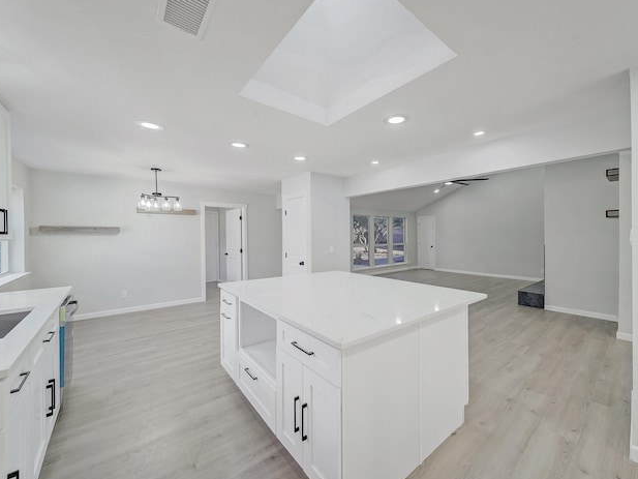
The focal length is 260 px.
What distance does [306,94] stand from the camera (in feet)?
6.85

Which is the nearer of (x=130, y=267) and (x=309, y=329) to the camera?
(x=309, y=329)

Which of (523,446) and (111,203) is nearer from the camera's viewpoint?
(523,446)

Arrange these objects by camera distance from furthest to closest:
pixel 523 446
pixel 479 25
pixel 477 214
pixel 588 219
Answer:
1. pixel 477 214
2. pixel 588 219
3. pixel 523 446
4. pixel 479 25

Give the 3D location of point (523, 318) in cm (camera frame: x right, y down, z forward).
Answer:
(312, 120, 407)

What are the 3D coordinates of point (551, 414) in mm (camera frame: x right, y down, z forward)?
(1680, 1262, 1934)

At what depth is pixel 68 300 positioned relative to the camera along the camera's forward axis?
211 centimetres

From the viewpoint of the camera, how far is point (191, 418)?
1890 mm

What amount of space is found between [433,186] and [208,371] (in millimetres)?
7473

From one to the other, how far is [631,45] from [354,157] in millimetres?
2303

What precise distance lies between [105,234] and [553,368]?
617cm

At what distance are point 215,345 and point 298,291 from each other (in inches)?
70.0

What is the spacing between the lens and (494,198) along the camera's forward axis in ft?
25.9

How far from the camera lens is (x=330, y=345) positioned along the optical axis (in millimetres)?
1148

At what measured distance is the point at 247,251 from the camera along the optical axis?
5959 mm

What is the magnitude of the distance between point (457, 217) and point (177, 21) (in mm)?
9298

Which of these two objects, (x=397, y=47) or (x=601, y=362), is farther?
(x=601, y=362)

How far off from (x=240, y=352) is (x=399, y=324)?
1.38m

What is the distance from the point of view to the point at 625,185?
299 centimetres

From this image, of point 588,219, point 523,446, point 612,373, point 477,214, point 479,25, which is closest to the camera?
point 479,25

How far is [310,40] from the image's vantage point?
6.11 feet

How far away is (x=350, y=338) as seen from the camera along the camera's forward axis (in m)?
1.10

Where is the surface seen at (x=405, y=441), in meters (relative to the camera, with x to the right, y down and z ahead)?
(0.46, 1.06, 1.40)
